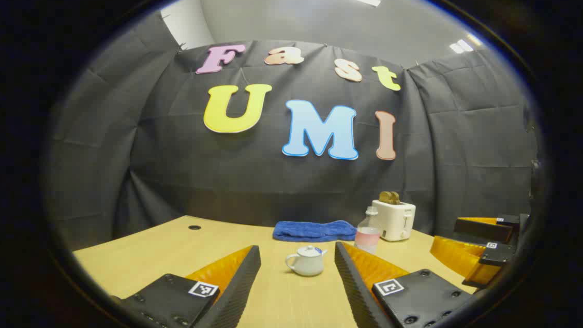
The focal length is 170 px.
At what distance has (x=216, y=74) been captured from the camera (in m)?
0.86

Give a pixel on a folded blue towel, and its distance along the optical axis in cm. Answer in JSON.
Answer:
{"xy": [314, 230], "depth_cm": 63.1}

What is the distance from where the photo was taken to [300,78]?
872 mm

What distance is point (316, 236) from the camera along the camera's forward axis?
0.58 m

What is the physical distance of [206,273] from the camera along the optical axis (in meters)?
0.08

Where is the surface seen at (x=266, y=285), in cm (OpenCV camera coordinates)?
(-5.9, 31.0, 27.6)

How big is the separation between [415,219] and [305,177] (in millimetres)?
716

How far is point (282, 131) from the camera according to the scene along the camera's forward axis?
0.80m

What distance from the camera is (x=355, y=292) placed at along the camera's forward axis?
6.5 cm

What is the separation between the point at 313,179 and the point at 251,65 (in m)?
0.91

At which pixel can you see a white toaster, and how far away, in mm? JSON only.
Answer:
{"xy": [398, 219], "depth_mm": 509}

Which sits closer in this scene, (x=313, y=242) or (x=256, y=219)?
(x=313, y=242)

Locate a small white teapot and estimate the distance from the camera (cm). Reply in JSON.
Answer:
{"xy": [306, 261], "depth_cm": 33.5}

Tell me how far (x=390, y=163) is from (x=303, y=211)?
1.858 ft

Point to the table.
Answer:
(285, 315)

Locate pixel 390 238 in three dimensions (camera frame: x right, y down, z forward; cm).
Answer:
(39.6, 33.0, 51.1)

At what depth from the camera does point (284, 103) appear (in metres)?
0.83

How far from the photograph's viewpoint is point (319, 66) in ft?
2.94

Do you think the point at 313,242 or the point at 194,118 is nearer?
the point at 313,242

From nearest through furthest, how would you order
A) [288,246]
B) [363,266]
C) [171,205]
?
[363,266] < [288,246] < [171,205]

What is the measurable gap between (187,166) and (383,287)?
0.91m

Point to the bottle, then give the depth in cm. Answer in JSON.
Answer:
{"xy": [368, 232], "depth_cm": 34.4}
